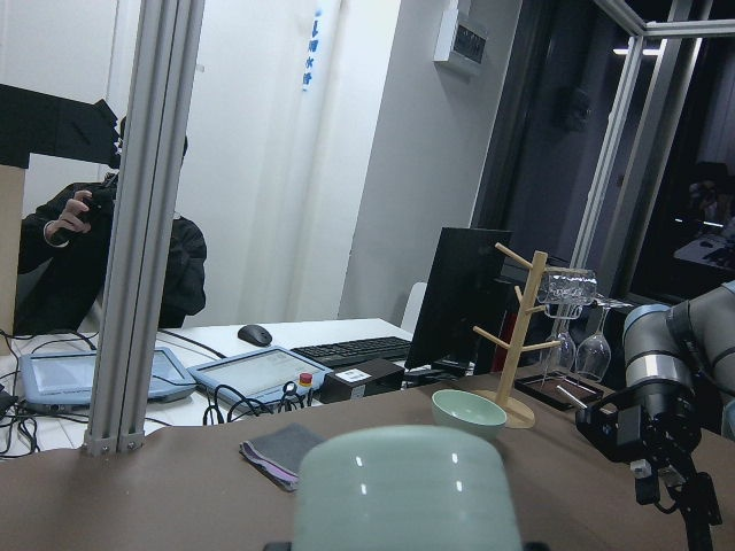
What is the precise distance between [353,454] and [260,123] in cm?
286.5

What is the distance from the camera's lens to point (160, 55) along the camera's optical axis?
594 millimetres

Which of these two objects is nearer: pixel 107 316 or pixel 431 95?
pixel 107 316

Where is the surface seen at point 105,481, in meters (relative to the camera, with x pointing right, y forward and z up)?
(-0.312, 0.632, -0.241)

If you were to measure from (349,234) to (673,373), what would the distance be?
6.762 ft

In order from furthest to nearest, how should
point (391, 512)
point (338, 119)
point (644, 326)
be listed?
point (338, 119)
point (644, 326)
point (391, 512)

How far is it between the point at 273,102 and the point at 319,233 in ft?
2.432

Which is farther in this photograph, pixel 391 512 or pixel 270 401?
pixel 270 401

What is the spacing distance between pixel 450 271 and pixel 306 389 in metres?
0.413

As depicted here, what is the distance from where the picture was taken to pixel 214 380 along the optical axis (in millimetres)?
1139

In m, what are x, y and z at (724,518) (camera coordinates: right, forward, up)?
(0.570, 0.848, -0.384)

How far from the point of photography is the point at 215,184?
8.993ft

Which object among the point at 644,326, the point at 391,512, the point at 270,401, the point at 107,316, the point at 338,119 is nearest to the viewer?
the point at 391,512

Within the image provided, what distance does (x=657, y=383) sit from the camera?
636 mm

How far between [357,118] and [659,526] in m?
2.179

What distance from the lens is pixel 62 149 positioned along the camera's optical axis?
1097 millimetres

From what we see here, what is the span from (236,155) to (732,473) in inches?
96.31

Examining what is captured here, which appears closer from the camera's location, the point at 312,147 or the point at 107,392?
the point at 107,392

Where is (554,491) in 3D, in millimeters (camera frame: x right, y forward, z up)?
(288, 827, -331)

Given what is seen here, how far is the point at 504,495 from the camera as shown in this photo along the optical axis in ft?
0.444

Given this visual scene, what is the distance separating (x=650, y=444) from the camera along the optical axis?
0.551 m

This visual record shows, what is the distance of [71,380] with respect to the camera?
40.35 inches

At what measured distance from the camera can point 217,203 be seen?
2778mm
